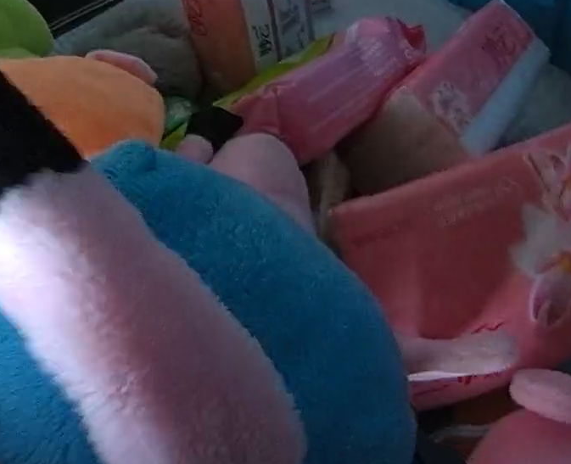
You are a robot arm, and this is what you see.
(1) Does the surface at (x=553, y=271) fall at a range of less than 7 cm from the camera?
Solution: nope
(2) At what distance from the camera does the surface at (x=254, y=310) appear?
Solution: 7.3 cm
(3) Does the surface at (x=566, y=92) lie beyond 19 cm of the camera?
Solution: yep
